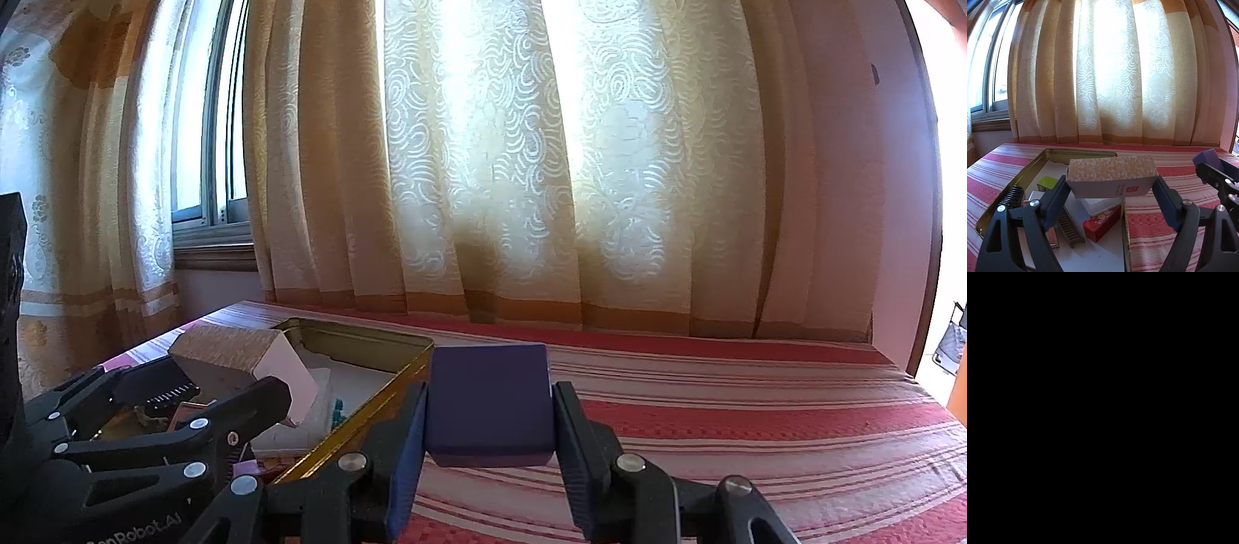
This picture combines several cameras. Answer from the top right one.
From the viewpoint of this photo, the spot at pixel (x=1061, y=233) is 13.2 centimetres away.
From the viewpoint of this photo, the red box seen at (x=1101, y=223) is 13.5 centimetres away.
From the viewpoint of this photo, the brown comb seen at (x=1070, y=228) is 13.8 centimetres away.
From the viewpoint of this photo, the open gold tin tray seen at (x=1035, y=165) is 26.8 centimetres away.
From the viewpoint of this photo, the black comb seen at (x=1012, y=196) is 14.6 centimetres away.
From the viewpoint of this photo, the spot at pixel (x=1116, y=91) is 45.8 centimetres away.
The camera sees the tan patterned cardboard box seen at (x=1112, y=178) at a depth of 9.6 centimetres.
Measured in 3D, the distance from the brown comb seen at (x=1070, y=228) to the green box seen at (x=1047, y=183) is 10.2 centimetres.
